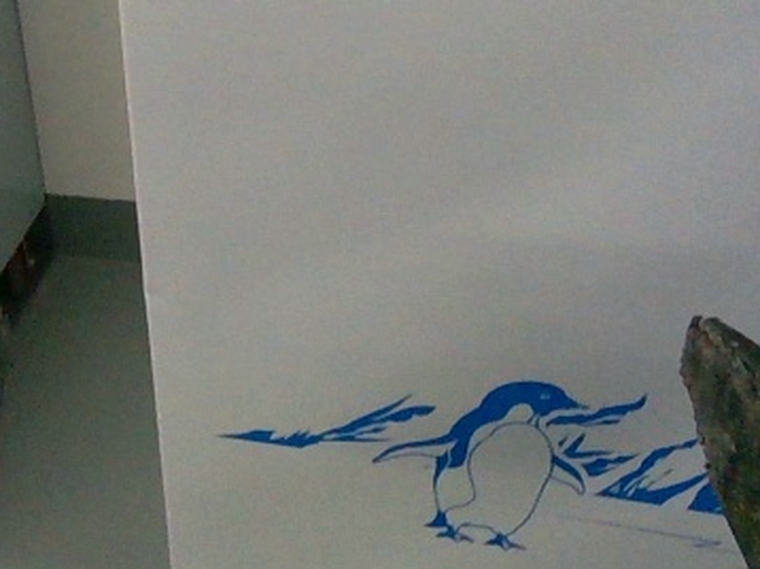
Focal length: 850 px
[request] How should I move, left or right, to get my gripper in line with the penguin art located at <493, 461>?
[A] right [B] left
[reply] A
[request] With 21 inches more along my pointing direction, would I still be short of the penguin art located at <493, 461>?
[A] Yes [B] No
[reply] B
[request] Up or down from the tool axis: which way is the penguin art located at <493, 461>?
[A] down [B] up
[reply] A
